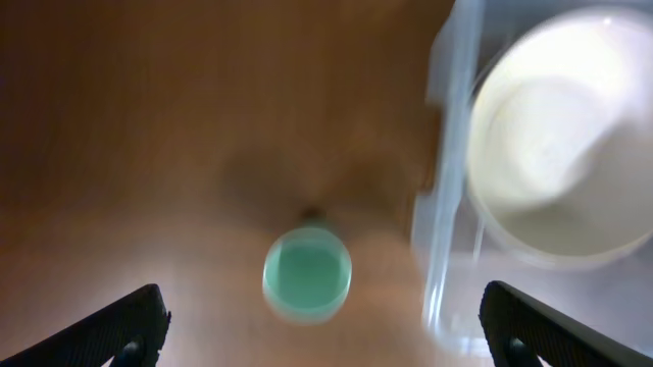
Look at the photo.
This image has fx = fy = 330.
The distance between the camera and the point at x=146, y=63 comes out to 33.7 centimeters.
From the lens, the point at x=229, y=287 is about 38.3 centimeters away.
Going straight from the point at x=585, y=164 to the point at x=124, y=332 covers 38.7 centimeters.
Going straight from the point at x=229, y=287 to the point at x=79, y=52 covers 29.6 centimeters.
